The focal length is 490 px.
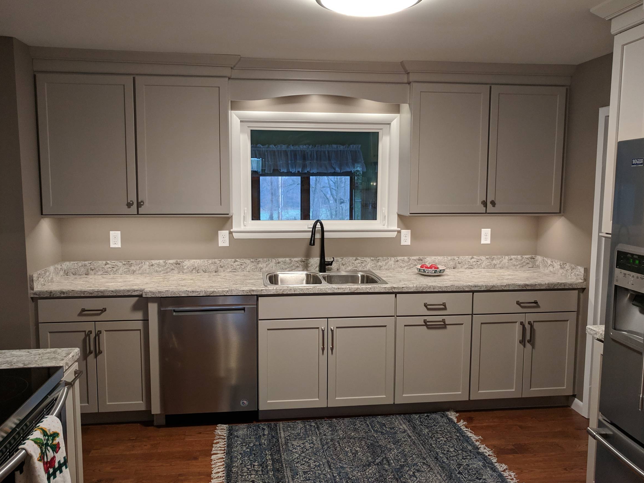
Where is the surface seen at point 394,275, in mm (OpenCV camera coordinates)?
(502, 235, 3381)

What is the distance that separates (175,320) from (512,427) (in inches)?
86.1

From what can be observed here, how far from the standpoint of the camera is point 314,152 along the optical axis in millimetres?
3584

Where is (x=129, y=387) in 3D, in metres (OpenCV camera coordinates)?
(-1.19, 0.90, 2.99)

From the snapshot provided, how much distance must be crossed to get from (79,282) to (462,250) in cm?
270

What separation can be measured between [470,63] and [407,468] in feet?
8.24

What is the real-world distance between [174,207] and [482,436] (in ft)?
7.77

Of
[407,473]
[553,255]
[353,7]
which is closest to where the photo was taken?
[353,7]

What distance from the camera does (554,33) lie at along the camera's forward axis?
2.62m

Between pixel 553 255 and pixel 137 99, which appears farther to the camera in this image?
pixel 553 255

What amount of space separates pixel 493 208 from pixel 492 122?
1.92 ft

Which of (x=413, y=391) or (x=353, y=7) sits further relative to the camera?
(x=413, y=391)

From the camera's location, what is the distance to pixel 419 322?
310 cm

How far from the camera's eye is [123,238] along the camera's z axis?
3.36 m

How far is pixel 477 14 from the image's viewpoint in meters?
2.32

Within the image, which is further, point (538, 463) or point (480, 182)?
point (480, 182)

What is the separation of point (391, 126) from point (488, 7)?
1395mm

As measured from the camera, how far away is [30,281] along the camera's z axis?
9.24ft

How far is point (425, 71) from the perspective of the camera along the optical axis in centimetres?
320

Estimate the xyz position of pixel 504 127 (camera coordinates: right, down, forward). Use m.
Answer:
(1.24, -0.78, 3.32)

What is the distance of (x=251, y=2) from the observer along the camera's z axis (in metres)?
2.16

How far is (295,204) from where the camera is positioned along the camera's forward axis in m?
3.60

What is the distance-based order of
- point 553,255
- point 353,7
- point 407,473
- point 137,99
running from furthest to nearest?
1. point 553,255
2. point 137,99
3. point 407,473
4. point 353,7
